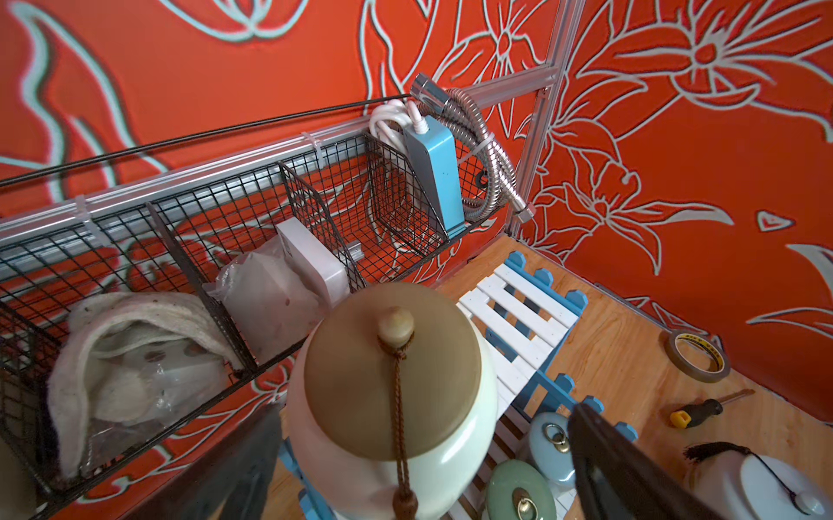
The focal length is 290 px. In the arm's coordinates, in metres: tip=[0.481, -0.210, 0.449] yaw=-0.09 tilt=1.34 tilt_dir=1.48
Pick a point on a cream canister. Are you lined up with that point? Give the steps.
Cream canister: at (386, 407)
Going straight down, the gripper lands at: (420, 476)
Error right in the picture ≈ -0.017 m
Error up in the picture ≈ 0.023 m
Picture right, in the arm's axes = (cos(yaw), sin(yaw)) = (cos(-0.09), sin(-0.09)) = (0.996, -0.090)
Picture up, in the arm's axes = (-sin(yaw), cos(yaw)) = (0.090, 0.996)
Move = error right · picture right + error up · picture up = -0.017 · (0.996, -0.090) + 0.023 · (0.090, 0.996) = (-0.015, 0.024) m
New position = tip + move = (0.481, -0.210) + (-0.015, 0.024) = (0.466, -0.186) m
Distance to move = √((-0.015)² + 0.024²) = 0.028 m
Lined up (within 0.02 m)? 0.028 ≥ 0.02, so no
